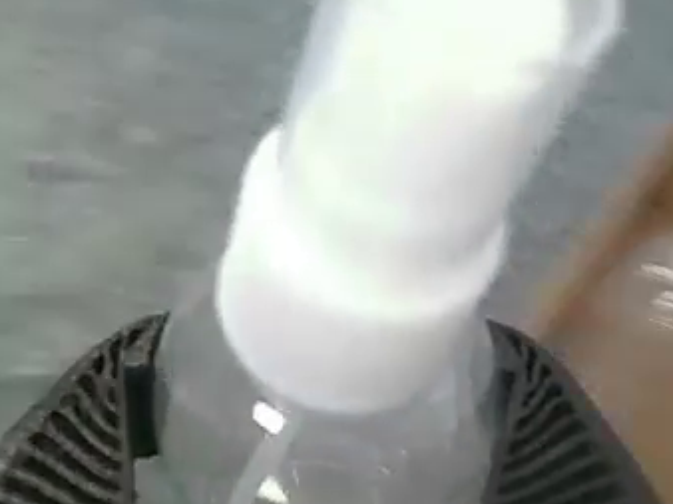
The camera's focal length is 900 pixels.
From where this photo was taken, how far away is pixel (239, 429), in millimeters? 109 millimeters
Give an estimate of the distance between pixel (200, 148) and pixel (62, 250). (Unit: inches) 2.8 inches
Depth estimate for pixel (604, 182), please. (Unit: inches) 16.9 inches
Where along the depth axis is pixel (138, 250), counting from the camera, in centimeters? 35.6 centimeters
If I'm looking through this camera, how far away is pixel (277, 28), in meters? 0.420 meters
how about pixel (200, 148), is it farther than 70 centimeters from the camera No
